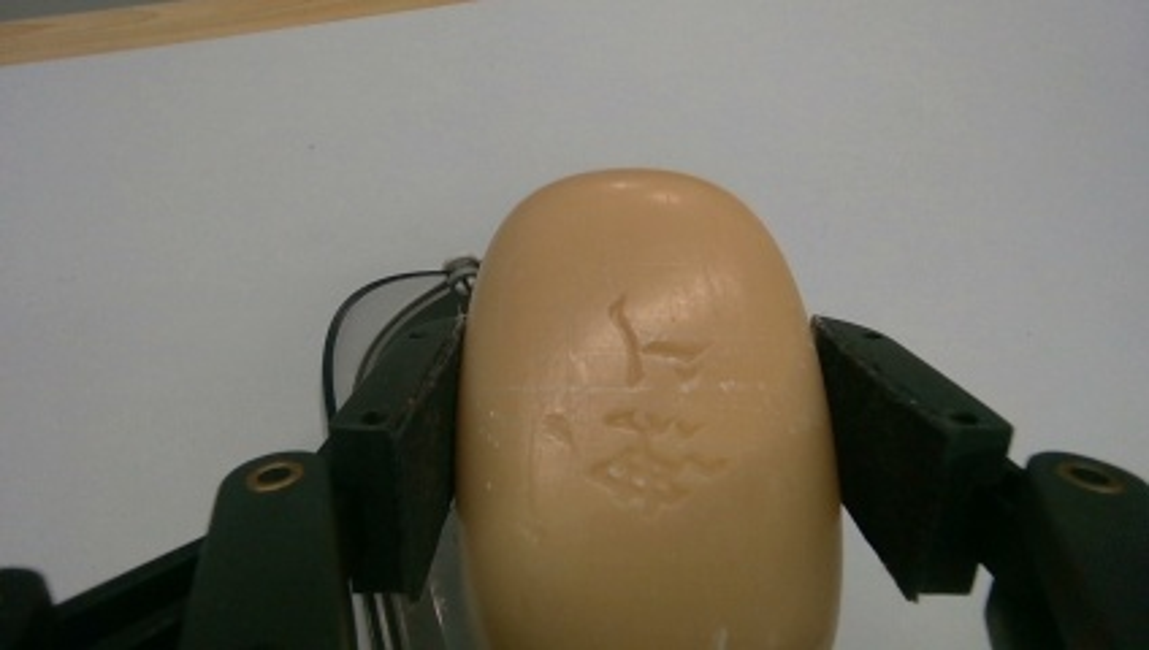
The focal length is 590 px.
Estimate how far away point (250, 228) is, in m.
0.223
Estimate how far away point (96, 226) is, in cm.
22.0
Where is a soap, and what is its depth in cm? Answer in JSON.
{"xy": [649, 478], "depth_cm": 7.3}
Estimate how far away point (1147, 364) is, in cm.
21.0
